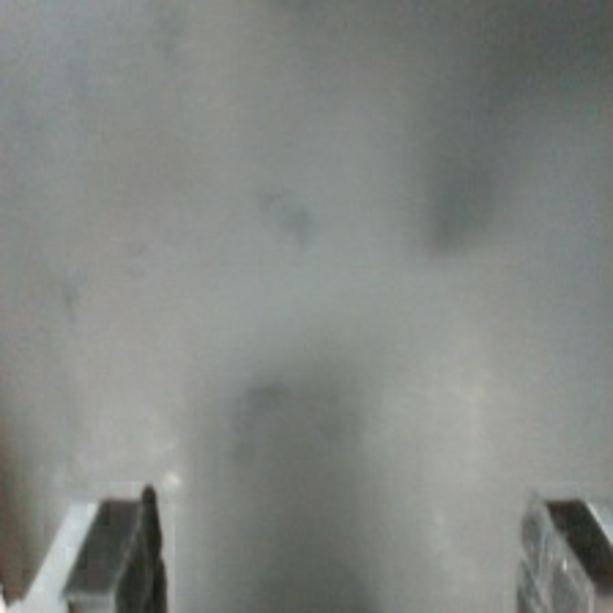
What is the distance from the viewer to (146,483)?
13.7 cm

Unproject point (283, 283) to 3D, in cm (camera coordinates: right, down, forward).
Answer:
(-0.8, -0.3, 11.8)

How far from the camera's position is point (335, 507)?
133 millimetres

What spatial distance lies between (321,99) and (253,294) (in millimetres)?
35

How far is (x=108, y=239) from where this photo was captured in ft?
0.39

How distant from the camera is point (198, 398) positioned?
0.13 metres

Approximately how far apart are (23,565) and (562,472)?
17.4 cm

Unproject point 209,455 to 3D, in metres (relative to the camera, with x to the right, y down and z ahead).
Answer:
(-0.031, 0.027, 0.132)

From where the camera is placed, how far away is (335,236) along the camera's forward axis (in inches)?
4.47

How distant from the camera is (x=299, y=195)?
0.11 metres

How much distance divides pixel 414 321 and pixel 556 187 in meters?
0.04

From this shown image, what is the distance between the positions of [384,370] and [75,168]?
89 millimetres

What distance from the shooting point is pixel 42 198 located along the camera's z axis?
4.62 inches

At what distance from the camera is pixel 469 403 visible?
0.12 meters

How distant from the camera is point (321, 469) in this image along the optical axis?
0.13m

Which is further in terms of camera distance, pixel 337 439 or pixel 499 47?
pixel 337 439

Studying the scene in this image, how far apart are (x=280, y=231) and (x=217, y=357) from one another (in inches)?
1.14

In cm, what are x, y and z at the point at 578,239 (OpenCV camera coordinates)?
(6.7, -0.9, 10.9)

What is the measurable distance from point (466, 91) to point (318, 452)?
2.71 inches

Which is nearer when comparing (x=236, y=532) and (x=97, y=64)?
(x=97, y=64)

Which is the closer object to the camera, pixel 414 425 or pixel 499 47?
pixel 499 47
